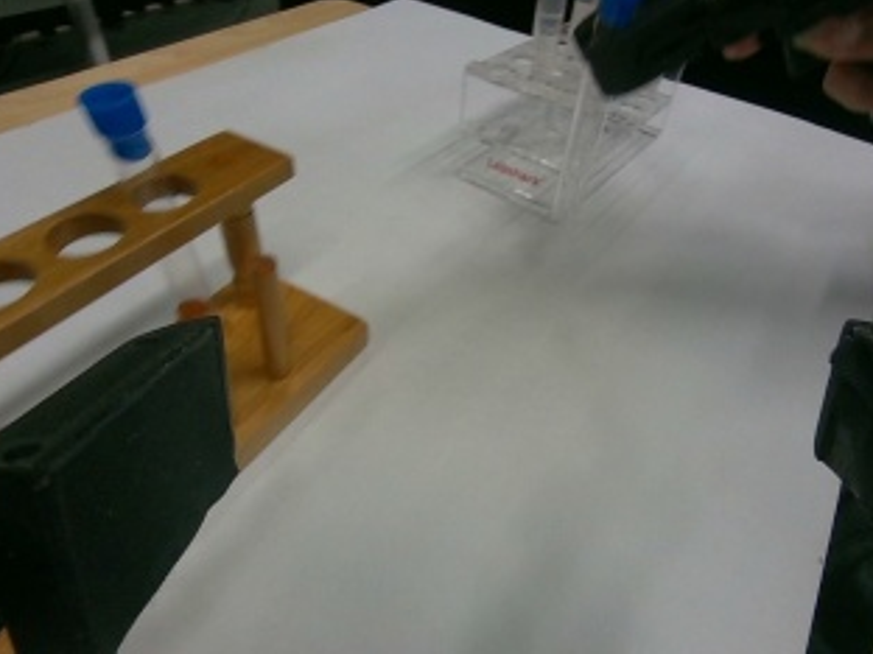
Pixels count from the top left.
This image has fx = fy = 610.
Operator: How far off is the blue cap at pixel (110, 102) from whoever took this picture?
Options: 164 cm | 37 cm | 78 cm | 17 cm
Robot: 17 cm
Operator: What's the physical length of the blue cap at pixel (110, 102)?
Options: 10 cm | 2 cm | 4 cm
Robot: 2 cm
